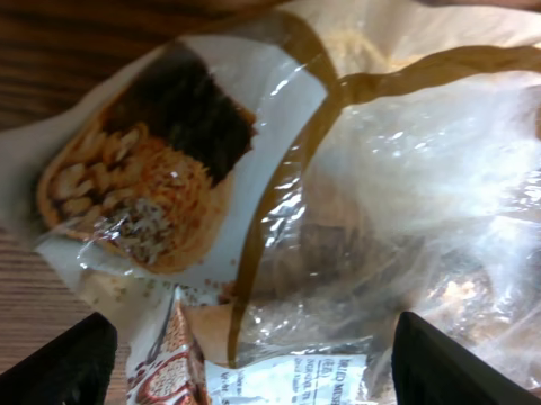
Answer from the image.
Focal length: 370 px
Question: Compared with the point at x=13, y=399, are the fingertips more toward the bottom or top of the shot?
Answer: top

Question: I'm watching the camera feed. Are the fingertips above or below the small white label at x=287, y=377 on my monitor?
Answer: above

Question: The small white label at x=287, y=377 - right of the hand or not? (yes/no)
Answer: yes

